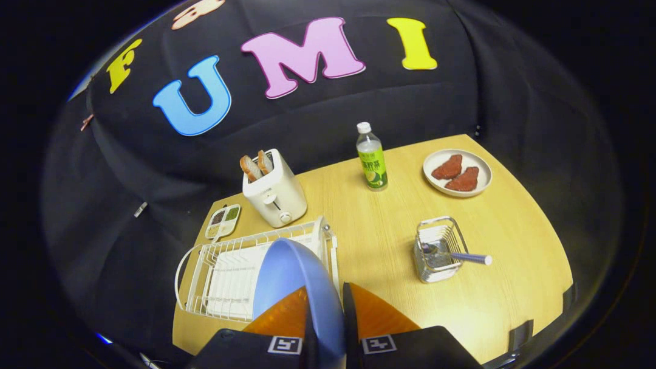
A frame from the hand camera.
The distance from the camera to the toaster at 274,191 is 481 millimetres.
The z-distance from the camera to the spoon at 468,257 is 215 millimetres.
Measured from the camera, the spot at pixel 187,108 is 543 millimetres away.
